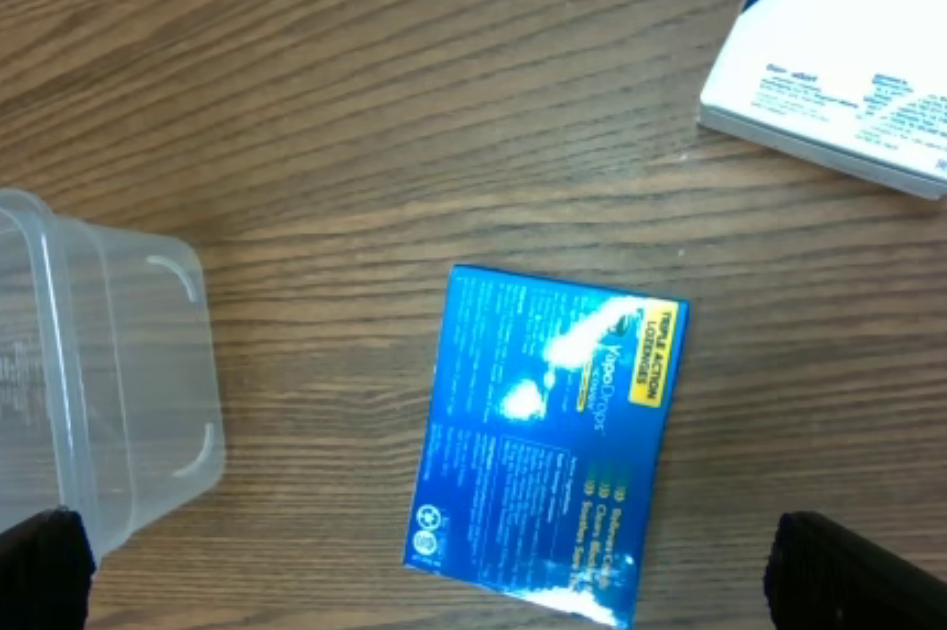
how far till the fingertips are even with the white box near (893, 29)
0.143 metres.
So is the white box near (893, 29) left of the fingers, or right of them?
Right.
The blue box near (560, 351): left or right of the hand?
Right.
Along the approach vector, what's the offset from the TCP to the blue box near (560, 351)?
0.139 metres.
